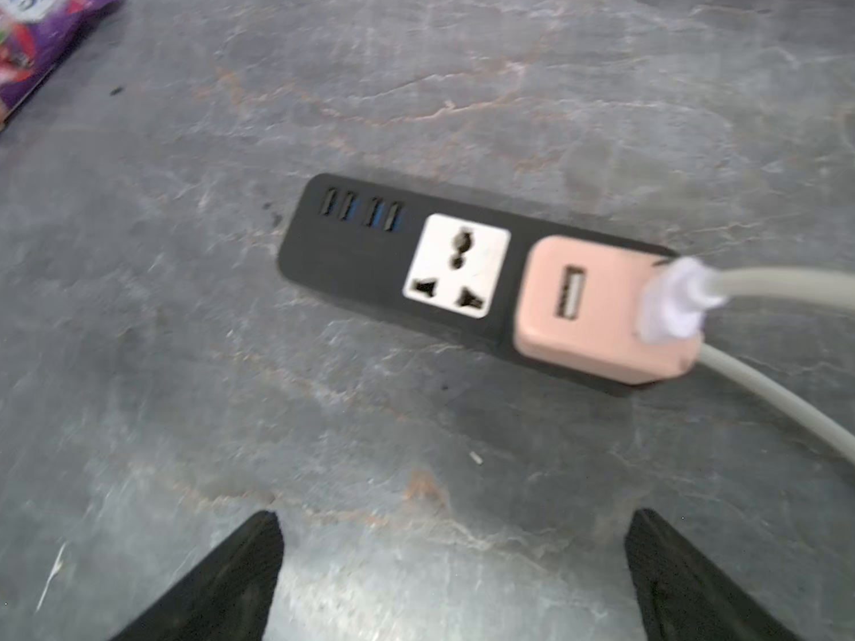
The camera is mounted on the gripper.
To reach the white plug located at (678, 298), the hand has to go right.
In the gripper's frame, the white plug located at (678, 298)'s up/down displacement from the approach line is fifty-nine millimetres up.
